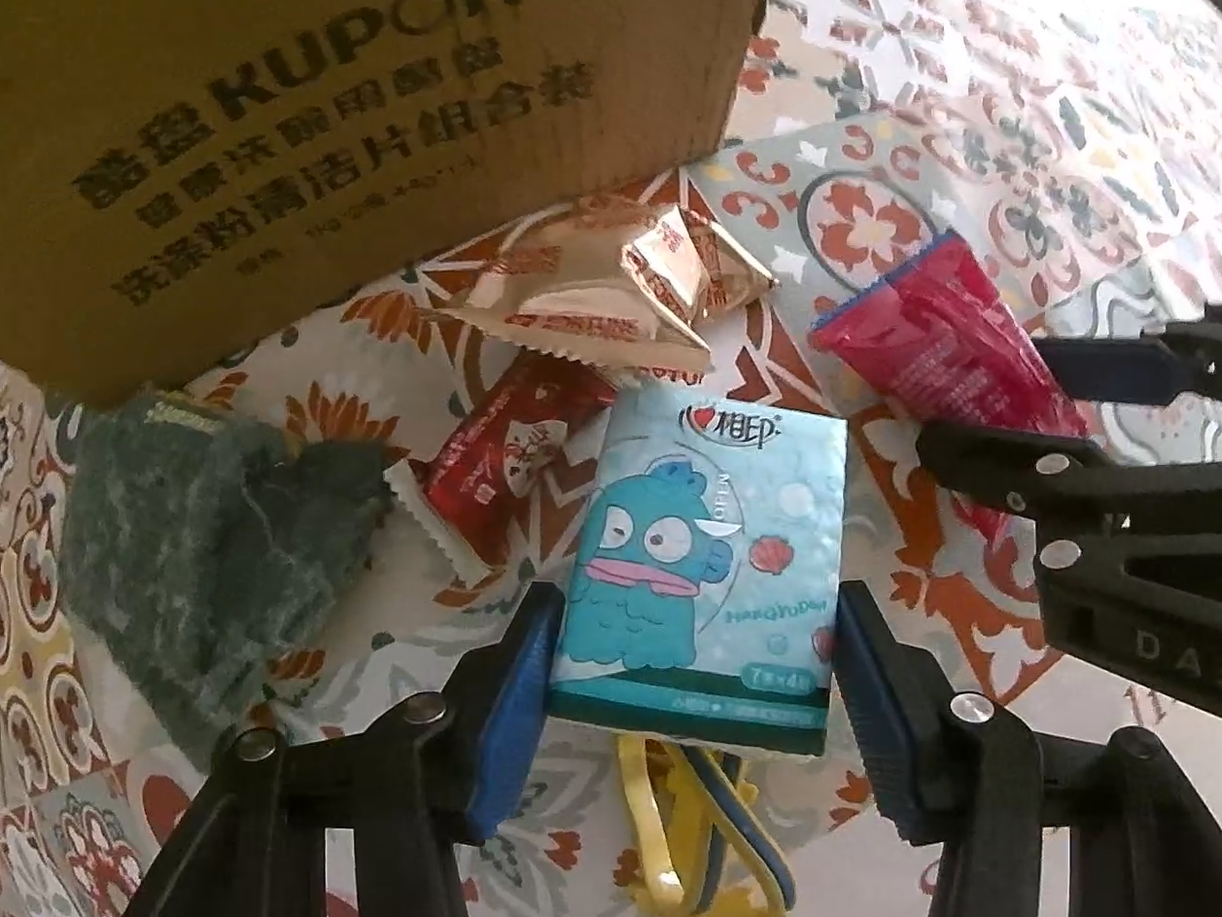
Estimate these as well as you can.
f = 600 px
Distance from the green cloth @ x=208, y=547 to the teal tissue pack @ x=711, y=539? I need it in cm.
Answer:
Around 11.6cm.
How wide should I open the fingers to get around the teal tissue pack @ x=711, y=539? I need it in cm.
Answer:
Around 5.0cm.
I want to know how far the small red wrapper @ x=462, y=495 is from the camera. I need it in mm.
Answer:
Around 132mm.
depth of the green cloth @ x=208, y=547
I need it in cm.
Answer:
Around 10.2cm.
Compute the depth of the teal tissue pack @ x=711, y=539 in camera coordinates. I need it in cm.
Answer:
Around 11.3cm.
